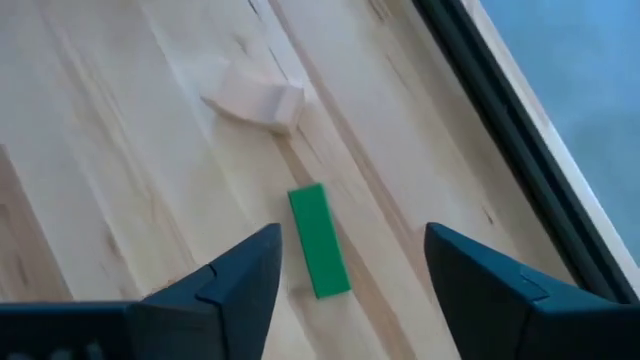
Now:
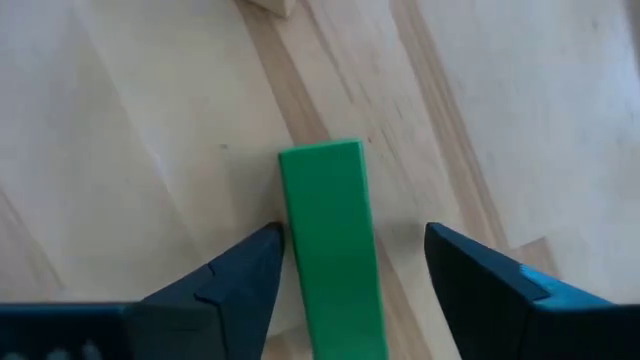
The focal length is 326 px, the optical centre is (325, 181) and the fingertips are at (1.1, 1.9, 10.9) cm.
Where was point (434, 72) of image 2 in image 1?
[358, 152]
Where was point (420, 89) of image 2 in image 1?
[353, 159]
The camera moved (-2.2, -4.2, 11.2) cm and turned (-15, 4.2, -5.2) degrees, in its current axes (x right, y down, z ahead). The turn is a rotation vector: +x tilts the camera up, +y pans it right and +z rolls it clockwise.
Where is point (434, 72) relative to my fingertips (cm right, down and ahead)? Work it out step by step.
Same point in image 1: (358, 152)
Lens distortion: small
With the camera's turn undone = (358, 152) rotated by (15, -4.2, 5.2) degrees = (342, 65)
Parallax in x = 342 - 434 = -92 px
Pixels from centre = 342 - 325 = 17 px
Depth = (focal length * move right - pixels from centre * move ahead) / parallax = (326 * (-2.2) - 17 * 11.2) / (-92) = (-717.2 - 190.4) / (-92) = -907.6 / (-92) = 9.9 cm
Right of the camera = (x - centre x) * depth / focal length = (434 - 325) * 9.9 / 326 = 3.3 cm
Down from the camera = (y - centre y) * depth / focal length = (72 - 181) * 9.9 / 326 = -3.3 cm
Offset = (right, down, depth) - fingertips = (3.3, -3.3, 9.9) - (1.1, 1.9, 10.9) = (2.2, -5.2, -1.0) cm
Between the fingers? no
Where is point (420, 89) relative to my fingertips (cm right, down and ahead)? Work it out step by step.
Same point in image 1: (353, 159)
Lens distortion: small
With the camera's turn undone = (353, 159) rotated by (15, -4.2, 5.2) degrees = (336, 72)
Parallax in x = 336 - 420 = -84 px
Pixels from centre = 336 - 325 = 11 px
Depth = (focal length * move right - pixels from centre * move ahead) / parallax = (326 * (-2.2) - 11 * 11.2) / (-84) = (-717.2 - 123.2) / (-84) = -840.4 / (-84) = 10.0 cm
Right of the camera = (x - centre x) * depth / focal length = (420 - 325) * 10.0 / 326 = 2.9 cm
Down from the camera = (y - centre y) * depth / focal length = (89 - 181) * 10.0 / 326 = -2.8 cm
Offset = (right, down, depth) - fingertips = (2.9, -2.8, 10.0) - (1.1, 1.9, 10.9) = (1.8, -4.7, -0.9) cm
Between the fingers? no
